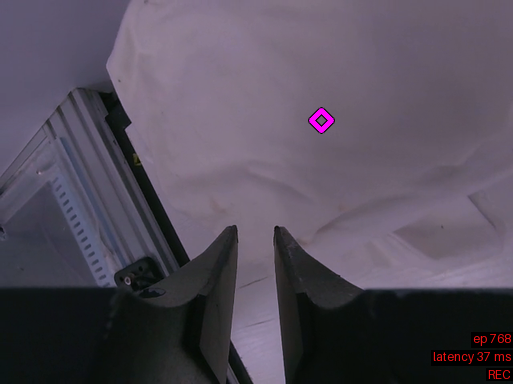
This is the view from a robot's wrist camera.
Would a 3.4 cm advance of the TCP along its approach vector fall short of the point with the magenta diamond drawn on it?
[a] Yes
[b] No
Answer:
[a]
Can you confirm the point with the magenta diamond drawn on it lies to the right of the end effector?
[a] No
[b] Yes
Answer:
[b]
